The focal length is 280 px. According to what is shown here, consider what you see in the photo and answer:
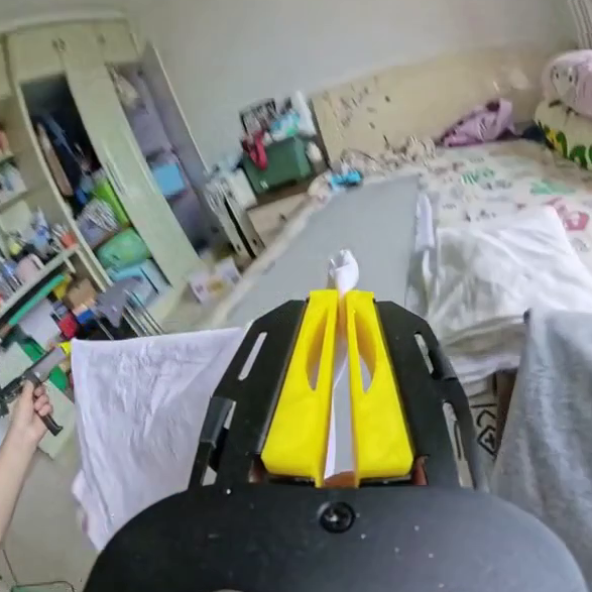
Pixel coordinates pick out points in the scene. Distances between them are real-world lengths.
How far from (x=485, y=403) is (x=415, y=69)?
2.05m

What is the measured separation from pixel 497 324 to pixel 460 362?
0.07m

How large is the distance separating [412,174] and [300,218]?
55.8 centimetres

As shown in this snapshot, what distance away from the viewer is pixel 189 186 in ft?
8.64

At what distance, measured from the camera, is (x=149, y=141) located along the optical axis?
7.868ft

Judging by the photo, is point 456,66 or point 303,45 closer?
point 456,66

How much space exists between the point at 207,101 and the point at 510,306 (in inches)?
104.29

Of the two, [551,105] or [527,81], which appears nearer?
[551,105]

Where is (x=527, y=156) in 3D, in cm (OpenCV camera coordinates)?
(96.8, -61.4, 86.3)

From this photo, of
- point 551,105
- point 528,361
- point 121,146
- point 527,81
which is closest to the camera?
point 528,361

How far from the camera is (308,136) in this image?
1845mm

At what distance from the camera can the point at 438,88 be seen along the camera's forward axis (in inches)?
55.24

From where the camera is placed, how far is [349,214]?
99.6 centimetres

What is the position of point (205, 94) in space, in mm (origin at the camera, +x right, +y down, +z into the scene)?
(-825, -1679, 2023)

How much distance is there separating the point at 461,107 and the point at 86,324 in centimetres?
300.9

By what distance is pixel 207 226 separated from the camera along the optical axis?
287.6 cm

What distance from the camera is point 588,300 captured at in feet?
0.65

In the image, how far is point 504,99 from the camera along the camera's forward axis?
3.703 feet

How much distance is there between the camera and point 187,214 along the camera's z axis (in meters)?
2.74

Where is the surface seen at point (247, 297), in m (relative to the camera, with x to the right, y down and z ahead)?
(-0.126, 0.002, 0.733)

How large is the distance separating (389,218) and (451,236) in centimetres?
37.1

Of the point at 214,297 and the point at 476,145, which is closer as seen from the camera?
the point at 476,145

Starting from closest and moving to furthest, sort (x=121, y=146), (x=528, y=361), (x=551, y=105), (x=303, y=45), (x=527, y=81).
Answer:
(x=528, y=361) → (x=551, y=105) → (x=527, y=81) → (x=303, y=45) → (x=121, y=146)
